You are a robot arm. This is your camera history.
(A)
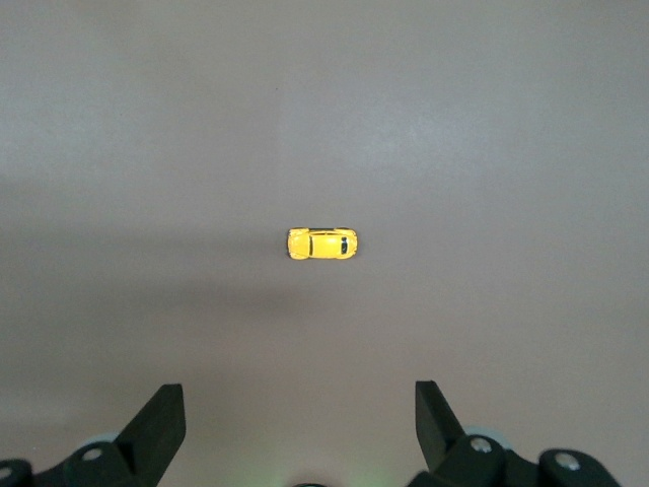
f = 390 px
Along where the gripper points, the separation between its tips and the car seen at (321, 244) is 42 centimetres.
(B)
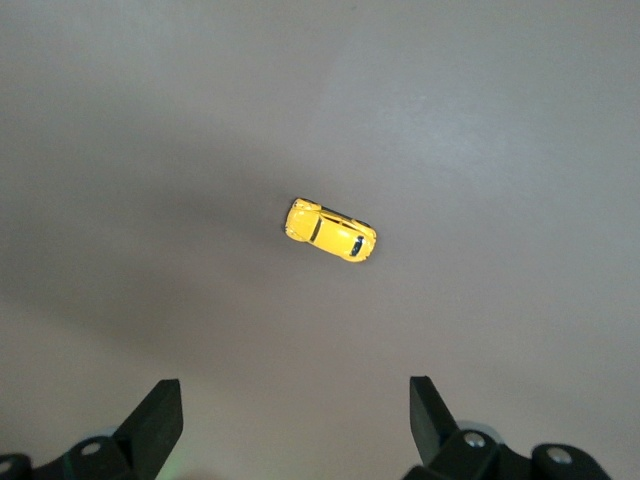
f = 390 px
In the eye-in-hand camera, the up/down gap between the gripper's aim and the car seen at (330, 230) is 4 centimetres up.
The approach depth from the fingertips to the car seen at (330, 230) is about 27 centimetres.
